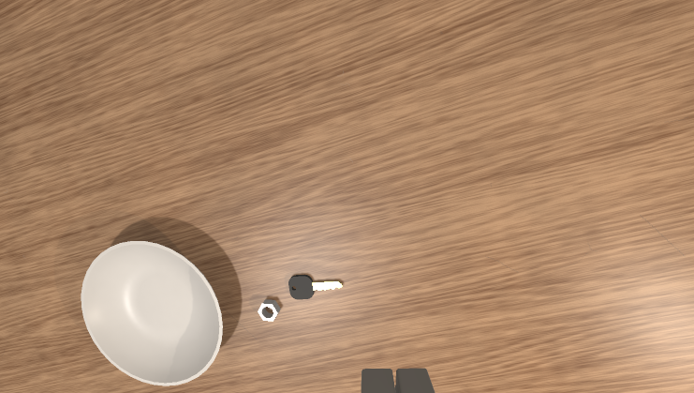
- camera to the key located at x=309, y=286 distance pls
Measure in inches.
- Around 14.2 in.
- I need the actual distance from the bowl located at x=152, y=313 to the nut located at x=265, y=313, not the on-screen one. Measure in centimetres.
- Around 11.3 cm.
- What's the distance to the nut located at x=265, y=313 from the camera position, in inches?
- Around 14.7 in.
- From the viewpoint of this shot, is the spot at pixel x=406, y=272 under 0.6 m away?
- Yes.
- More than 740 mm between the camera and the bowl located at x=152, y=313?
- No.
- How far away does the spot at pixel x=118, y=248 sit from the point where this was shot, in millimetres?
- Around 359 mm.
